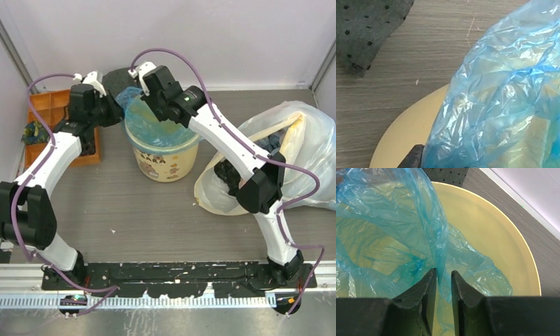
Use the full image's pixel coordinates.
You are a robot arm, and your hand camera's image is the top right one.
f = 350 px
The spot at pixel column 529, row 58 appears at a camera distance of 6 inches.
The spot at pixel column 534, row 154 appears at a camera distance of 5 inches.
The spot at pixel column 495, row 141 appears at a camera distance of 5 inches.
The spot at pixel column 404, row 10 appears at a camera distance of 14 inches.
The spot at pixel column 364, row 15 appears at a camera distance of 13 inches.
